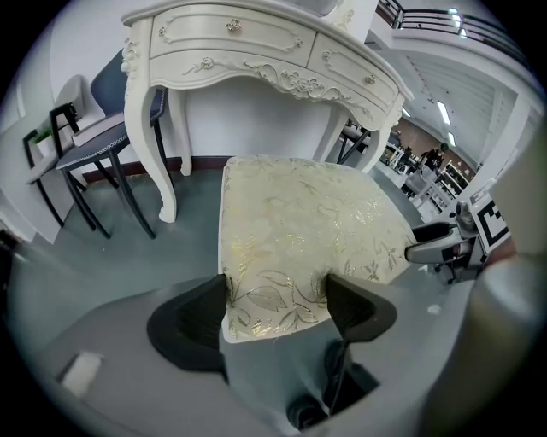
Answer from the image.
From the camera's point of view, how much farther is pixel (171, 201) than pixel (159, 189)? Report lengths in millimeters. 60mm
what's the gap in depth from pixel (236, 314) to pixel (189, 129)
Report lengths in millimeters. 499mm
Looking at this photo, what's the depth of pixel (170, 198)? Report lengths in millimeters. 444mm
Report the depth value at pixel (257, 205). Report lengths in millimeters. 108mm
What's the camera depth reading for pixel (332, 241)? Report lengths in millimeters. 99mm
